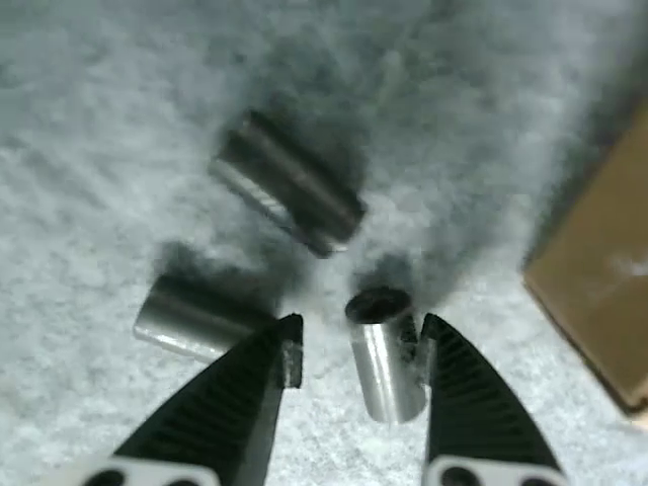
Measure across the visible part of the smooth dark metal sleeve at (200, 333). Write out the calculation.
Physical size ≈ 1.7 cm
Edge pixels: (192, 356), (216, 294)
Size in pixels = √((216 - 192)² + (356 - 294)²) = 66 px
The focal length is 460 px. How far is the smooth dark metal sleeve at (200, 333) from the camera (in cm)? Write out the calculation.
Distance from the camera = focal length · physical size / size in pixels = 460 · 1.7 / 66 = 11.8 cm
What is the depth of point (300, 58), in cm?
10.5
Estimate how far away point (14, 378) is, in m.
0.137
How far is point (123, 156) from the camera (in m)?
0.112
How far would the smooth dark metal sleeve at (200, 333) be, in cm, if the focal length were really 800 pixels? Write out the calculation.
Distance from the camera = focal length · physical size / size in pixels = 800 · 1.7 / 66 = 20.6 cm
